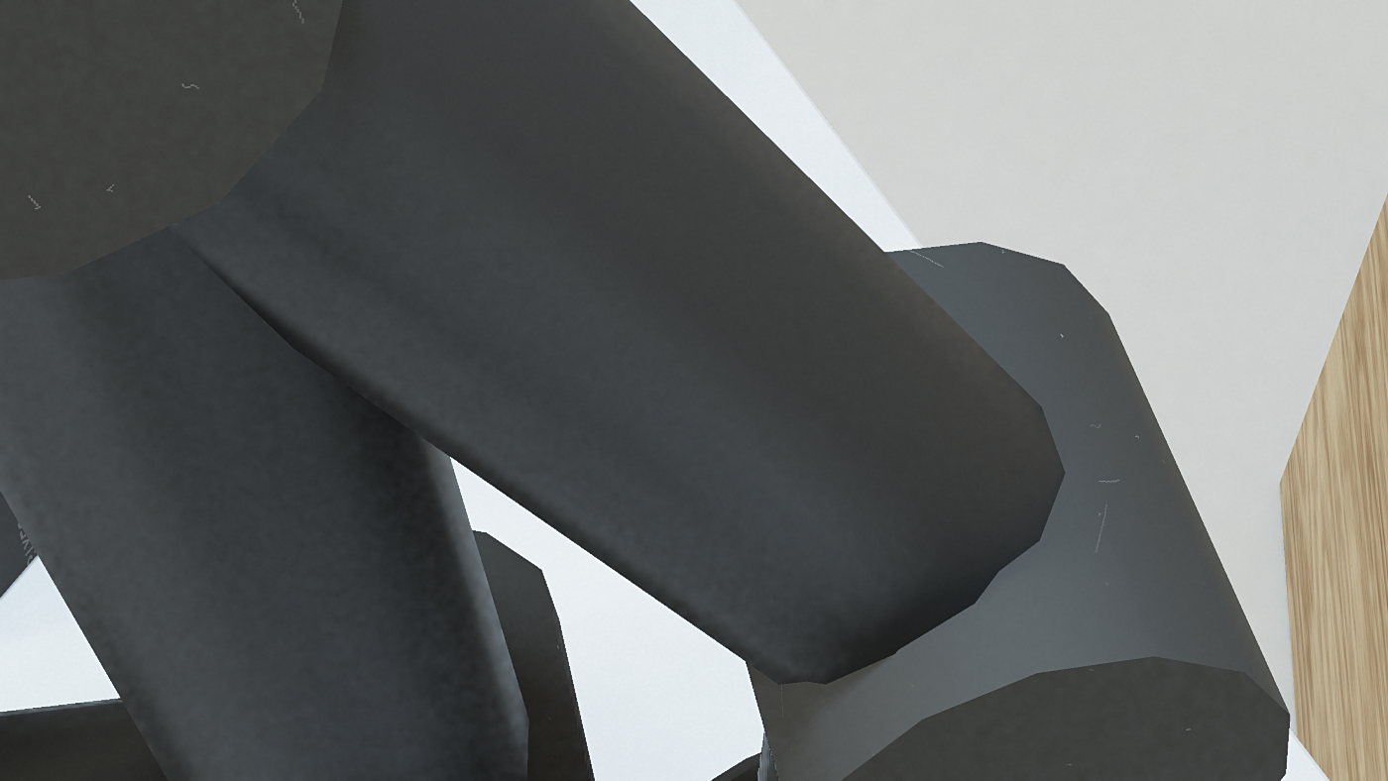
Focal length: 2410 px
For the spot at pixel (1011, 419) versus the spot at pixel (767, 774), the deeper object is the spot at pixel (767, 774).
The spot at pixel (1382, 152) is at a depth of 1.661 m.
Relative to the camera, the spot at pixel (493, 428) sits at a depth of 0.255 m.
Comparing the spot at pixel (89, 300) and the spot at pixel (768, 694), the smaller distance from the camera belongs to the spot at pixel (89, 300).
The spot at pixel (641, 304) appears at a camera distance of 0.247 m.
